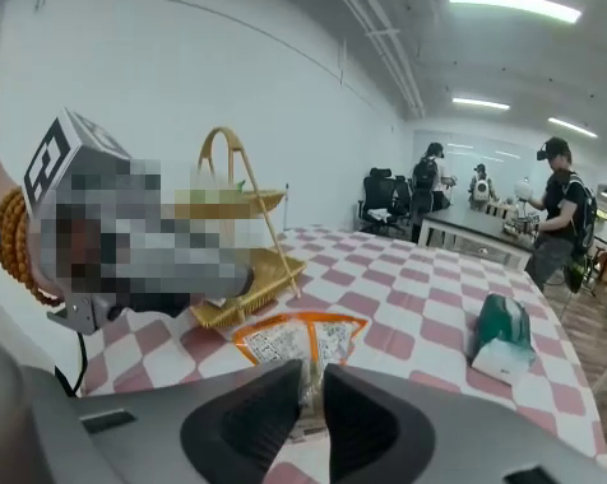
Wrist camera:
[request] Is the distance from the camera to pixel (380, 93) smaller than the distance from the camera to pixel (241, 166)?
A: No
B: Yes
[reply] A: No
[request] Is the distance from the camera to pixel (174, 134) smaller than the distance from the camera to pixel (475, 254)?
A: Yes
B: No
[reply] A: Yes
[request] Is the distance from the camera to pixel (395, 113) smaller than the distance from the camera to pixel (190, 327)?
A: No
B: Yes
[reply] A: No
